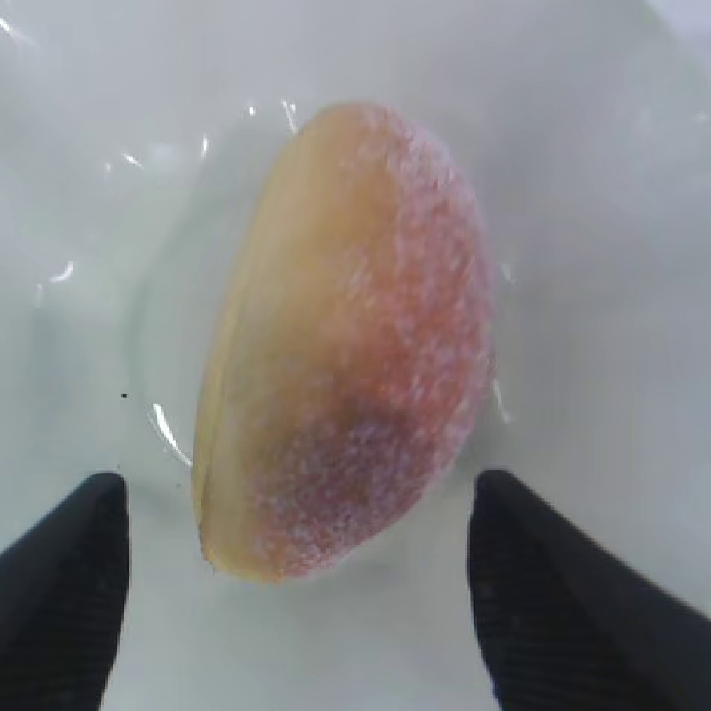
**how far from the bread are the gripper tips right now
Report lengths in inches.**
Around 0.9 inches, I'd say.

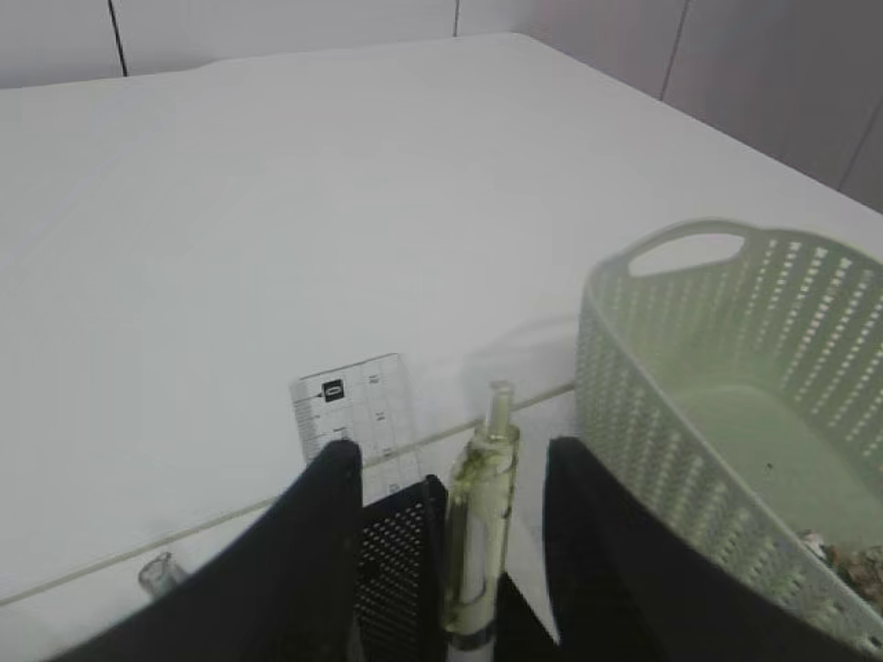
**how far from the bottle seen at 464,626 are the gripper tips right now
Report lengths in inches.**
Around 2.5 inches, I'd say.

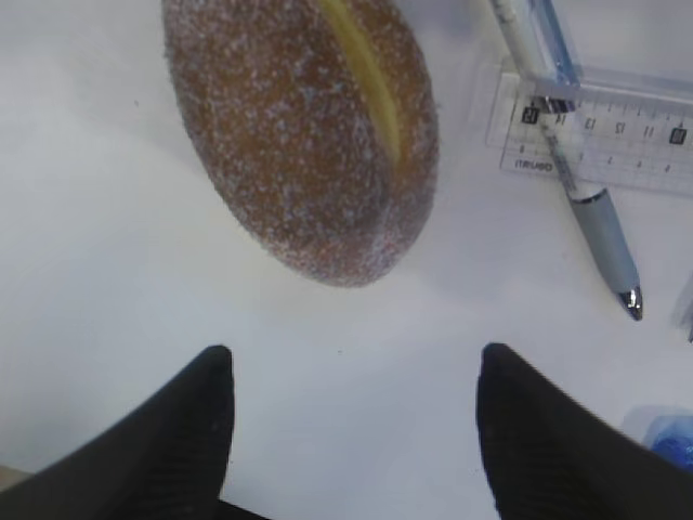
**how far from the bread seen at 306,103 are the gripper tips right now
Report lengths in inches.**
Around 2.5 inches, I'd say.

